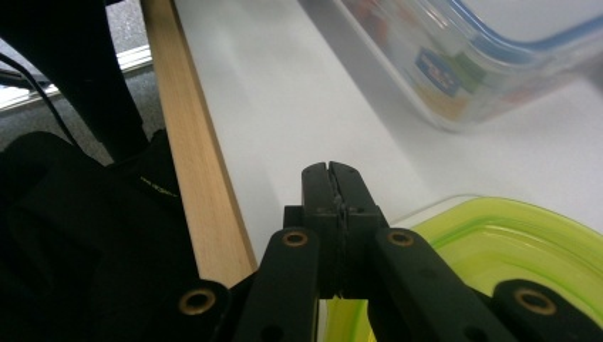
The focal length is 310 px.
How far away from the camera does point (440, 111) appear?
17.1 cm

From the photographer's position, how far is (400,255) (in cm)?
6.4

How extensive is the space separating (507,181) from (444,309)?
149 millimetres

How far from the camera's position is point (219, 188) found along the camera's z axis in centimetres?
17.8

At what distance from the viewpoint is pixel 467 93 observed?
14.8 centimetres

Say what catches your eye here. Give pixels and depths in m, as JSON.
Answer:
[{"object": "green lid", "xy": [512, 241], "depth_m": 0.139}]

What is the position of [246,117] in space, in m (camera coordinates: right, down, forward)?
(-0.034, -0.033, 0.193)

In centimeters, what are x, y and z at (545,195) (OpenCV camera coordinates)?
(13.0, 1.3, 16.3)

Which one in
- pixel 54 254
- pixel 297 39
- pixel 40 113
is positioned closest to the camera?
pixel 54 254

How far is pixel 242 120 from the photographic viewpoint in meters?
0.192

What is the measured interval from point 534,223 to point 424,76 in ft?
0.295

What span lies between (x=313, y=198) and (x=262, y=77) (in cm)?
14.0

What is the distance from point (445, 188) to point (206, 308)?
0.491 feet

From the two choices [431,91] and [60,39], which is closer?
[431,91]

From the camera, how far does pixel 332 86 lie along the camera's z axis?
20.0 centimetres

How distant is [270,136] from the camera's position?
0.612 feet

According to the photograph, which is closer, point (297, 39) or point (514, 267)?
point (514, 267)

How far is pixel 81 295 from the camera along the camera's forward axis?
0.164 metres
